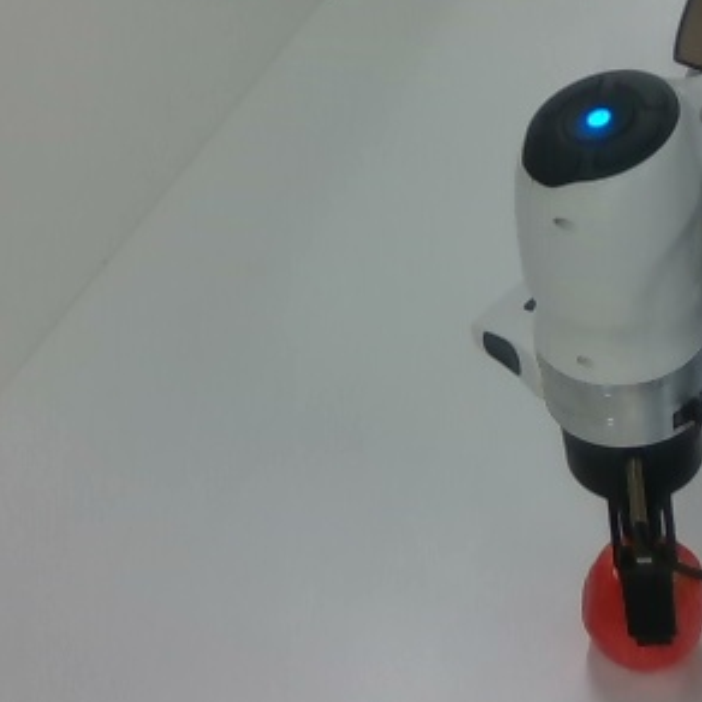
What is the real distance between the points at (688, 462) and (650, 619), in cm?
9.4
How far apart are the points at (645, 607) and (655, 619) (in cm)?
1.9
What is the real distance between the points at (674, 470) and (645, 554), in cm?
4.8
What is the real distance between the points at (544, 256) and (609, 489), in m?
0.17
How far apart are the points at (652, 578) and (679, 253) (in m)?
0.20
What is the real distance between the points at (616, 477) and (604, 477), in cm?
0.7
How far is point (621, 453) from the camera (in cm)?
75.2
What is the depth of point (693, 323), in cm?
70.0
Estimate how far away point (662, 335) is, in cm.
69.0
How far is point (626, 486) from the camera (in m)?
0.77
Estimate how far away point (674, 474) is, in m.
0.77
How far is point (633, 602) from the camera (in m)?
0.78
